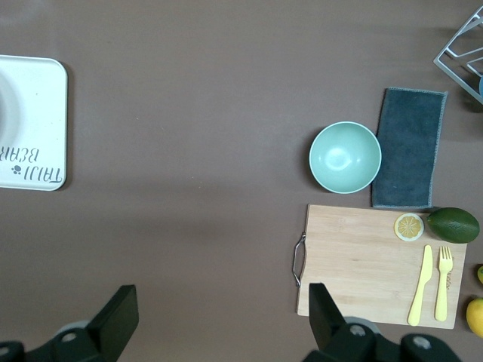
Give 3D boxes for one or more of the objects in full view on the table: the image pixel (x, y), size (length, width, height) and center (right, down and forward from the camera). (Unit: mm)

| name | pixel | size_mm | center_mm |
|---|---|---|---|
| mint green bowl | [345, 157] | [131, 127, 42] | [196, -45, 564] |

